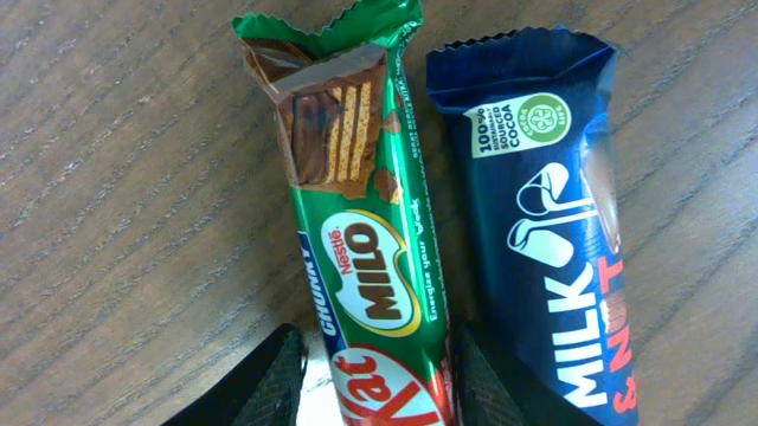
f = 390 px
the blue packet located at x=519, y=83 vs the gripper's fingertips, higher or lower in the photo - Higher.
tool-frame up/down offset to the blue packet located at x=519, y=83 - 63 mm up.
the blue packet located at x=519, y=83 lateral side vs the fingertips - Right.
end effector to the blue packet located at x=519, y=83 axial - 7 mm.
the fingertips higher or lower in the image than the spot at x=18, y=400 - Higher.
